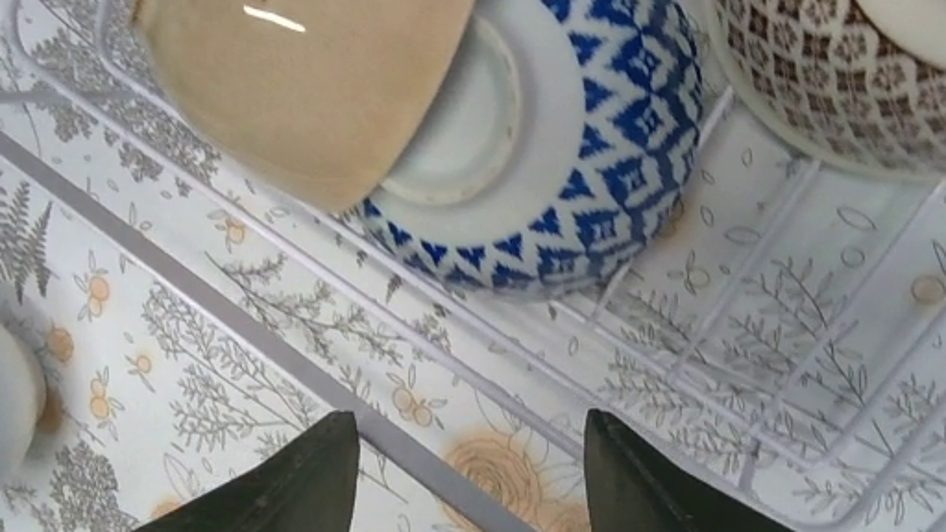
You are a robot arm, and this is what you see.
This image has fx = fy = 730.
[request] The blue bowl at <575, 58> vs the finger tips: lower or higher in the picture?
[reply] higher
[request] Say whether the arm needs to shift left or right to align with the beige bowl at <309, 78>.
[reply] left
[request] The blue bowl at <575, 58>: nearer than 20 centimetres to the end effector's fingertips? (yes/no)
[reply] yes
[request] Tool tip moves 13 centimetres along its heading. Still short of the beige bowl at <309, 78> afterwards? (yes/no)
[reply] no
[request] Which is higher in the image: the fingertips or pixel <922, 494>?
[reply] the fingertips
